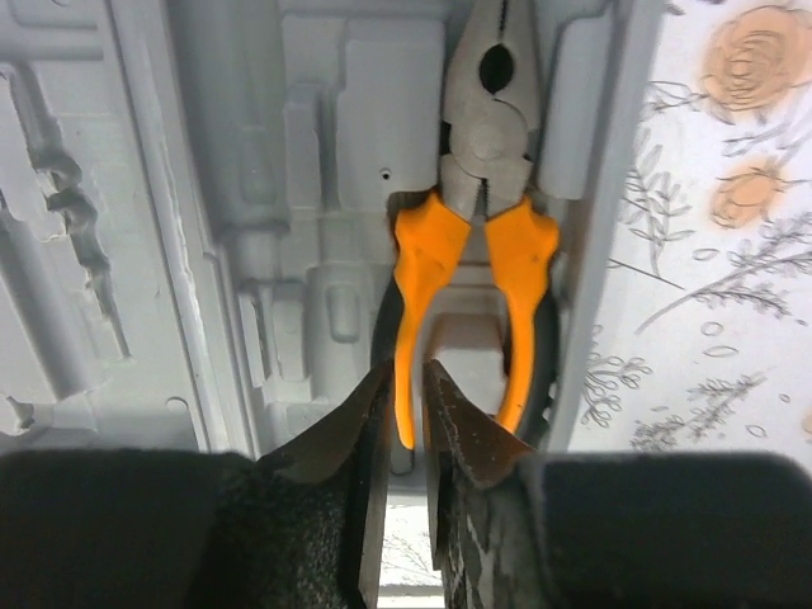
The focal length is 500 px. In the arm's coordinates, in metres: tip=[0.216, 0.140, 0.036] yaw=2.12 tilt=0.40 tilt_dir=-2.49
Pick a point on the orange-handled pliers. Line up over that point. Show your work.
Orange-handled pliers: pixel (491, 111)
Where the gripper would land: (410, 354)
Gap right in the image ≈ 0.021 m
Gap up in the image ≈ 0.072 m
Image right, in the arm's axes = (cos(yaw), sin(yaw)) = (cos(2.12), sin(2.12)) = (-0.522, 0.853)
Image up, in the arm's axes = (-sin(yaw), cos(yaw)) = (-0.853, -0.522)
Move = gap right × image right + gap up × image up = 0.021 × (-0.522, 0.853) + 0.072 × (-0.853, -0.522) = (-0.072, -0.020) m
New position = tip + move = (0.216, 0.140) + (-0.072, -0.020) = (0.144, 0.120) m
Length of the move = √((-0.072)² + (-0.020)²) = 0.075 m
Lined up to begin with (within 0.02 m)? 0.075 ≥ 0.02, so no
